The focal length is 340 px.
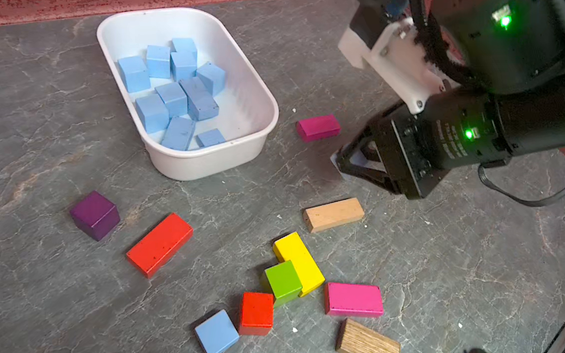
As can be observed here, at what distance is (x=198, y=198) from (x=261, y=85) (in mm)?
158

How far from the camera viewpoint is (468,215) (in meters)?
0.475

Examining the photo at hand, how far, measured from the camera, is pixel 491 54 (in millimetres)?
169

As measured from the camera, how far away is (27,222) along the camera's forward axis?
344 millimetres

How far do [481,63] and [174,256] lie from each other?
31.3 cm

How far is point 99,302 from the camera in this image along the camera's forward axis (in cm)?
31.6

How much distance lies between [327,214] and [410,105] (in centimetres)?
18.4

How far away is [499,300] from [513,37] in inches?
14.22

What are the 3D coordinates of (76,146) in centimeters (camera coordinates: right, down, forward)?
(-24.1, -3.3, 40.4)

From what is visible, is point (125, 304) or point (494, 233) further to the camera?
point (494, 233)

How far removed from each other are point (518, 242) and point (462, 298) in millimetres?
149

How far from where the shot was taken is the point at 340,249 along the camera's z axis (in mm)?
400

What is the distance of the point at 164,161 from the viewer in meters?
0.366

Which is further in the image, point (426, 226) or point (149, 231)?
point (426, 226)

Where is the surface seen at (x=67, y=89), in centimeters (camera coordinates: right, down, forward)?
(-27.8, -10.5, 44.8)

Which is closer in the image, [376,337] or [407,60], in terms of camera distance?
[407,60]

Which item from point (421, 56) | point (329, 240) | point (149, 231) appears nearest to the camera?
point (421, 56)

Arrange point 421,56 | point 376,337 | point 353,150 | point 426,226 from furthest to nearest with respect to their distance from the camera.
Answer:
point 426,226 → point 376,337 → point 353,150 → point 421,56

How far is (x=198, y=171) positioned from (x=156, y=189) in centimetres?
5.3

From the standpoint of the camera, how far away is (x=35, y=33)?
1.617 ft

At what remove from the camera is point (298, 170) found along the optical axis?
0.457m

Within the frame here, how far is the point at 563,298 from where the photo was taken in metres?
0.430

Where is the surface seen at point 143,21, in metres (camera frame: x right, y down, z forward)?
(-0.190, -0.199, 0.471)
